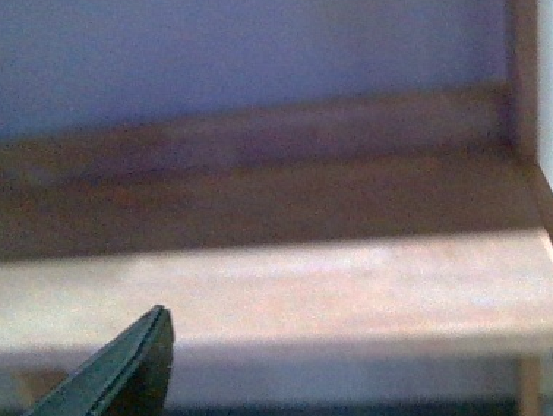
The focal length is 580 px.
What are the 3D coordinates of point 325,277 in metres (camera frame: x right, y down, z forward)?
(0.035, 0.049, 0.409)

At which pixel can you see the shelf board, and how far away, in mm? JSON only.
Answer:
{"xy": [237, 296], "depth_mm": 411}

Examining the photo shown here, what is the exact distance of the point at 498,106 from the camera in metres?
0.555

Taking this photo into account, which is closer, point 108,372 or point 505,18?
point 108,372

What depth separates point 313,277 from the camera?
413 millimetres

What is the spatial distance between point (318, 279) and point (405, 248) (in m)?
0.070

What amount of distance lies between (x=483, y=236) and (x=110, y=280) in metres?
0.288

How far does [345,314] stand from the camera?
36.5 cm

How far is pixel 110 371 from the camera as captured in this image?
0.084 meters

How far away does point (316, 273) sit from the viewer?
0.418 meters

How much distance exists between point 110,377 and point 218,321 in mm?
310

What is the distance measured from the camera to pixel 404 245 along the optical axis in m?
0.429

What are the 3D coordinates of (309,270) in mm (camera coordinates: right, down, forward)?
(24, 45, 422)

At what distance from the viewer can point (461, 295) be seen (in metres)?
0.357

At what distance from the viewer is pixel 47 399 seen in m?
0.079

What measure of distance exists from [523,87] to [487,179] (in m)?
0.086

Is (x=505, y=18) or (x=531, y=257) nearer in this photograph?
(x=531, y=257)
